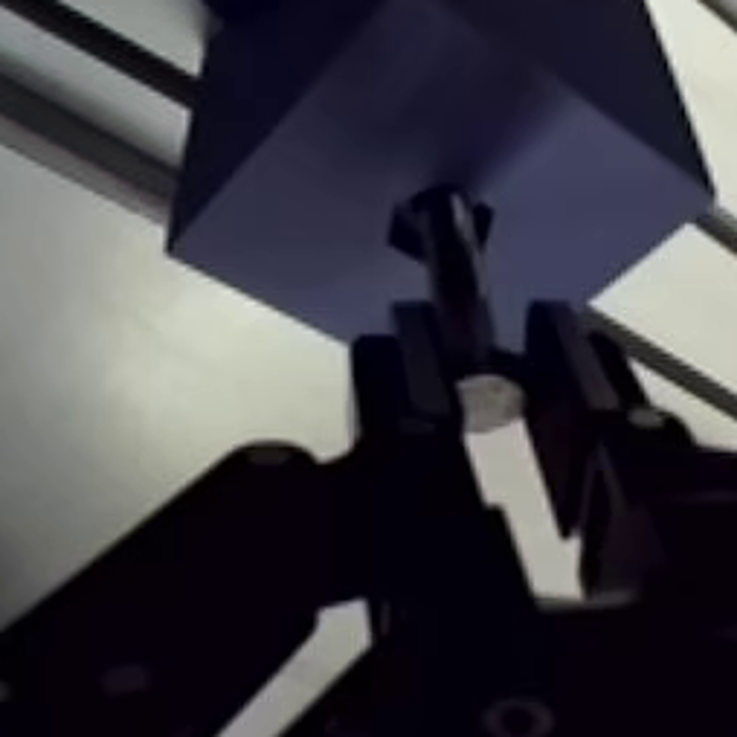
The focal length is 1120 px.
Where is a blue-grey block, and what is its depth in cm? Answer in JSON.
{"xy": [436, 53], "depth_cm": 17.7}
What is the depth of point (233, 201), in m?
0.201
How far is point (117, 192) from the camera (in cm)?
28.2
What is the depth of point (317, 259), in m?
0.210
